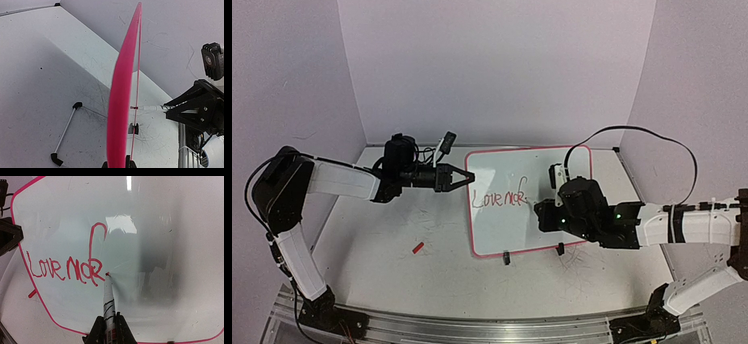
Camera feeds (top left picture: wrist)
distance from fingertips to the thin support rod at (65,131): 0.240 meters
